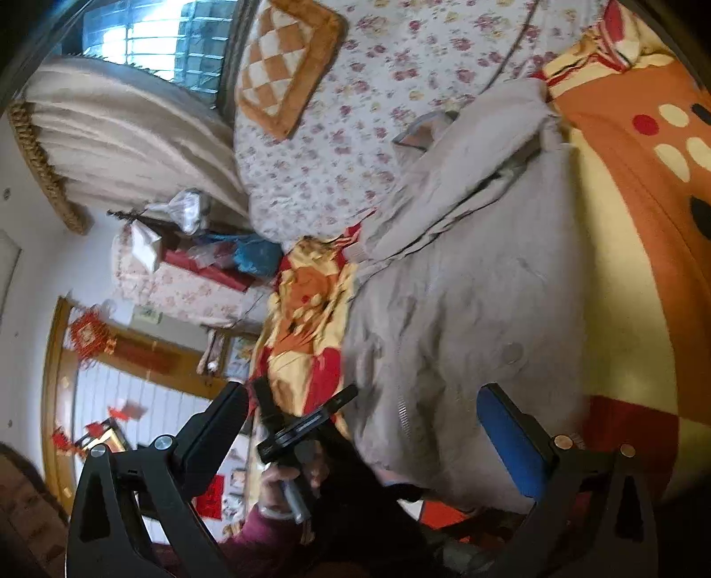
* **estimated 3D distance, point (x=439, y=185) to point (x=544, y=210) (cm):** 15.5
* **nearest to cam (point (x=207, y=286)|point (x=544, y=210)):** point (x=544, y=210)
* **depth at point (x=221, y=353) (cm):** 159.2
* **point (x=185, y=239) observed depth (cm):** 125.2
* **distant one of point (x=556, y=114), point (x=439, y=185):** point (x=439, y=185)
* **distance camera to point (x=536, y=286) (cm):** 17.0
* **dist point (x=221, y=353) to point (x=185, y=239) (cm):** 75.5
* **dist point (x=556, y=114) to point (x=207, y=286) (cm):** 182.7
